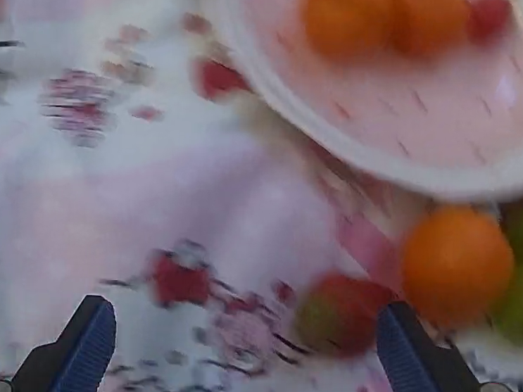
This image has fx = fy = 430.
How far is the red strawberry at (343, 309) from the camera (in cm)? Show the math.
Real size ≈ 2.7 cm
Endpoints: (321, 351), (360, 278)
Size in pixels = sqrt((360 - 321)^2 + (351 - 278)^2) = 83 px
Distance = focal length * real size / size in pixels = 430 * 2.7 / 83 = 14.0 cm
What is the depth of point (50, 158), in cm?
14.6
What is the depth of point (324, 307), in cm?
13.2
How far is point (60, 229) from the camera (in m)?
0.138
